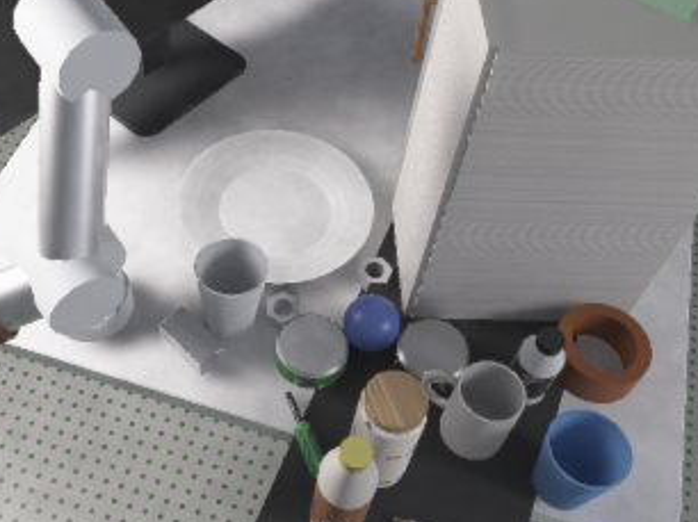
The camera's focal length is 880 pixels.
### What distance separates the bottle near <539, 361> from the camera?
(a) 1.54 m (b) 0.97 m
b

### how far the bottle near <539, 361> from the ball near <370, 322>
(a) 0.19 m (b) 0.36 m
a

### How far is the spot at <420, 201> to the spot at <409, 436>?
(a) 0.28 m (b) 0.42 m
a

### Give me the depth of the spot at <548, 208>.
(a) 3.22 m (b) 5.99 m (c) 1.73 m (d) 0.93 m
d

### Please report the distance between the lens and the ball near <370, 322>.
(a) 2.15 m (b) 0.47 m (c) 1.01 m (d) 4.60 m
c

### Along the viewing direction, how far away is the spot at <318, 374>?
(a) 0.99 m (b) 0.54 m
a

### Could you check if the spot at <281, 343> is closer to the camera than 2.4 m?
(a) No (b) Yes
b

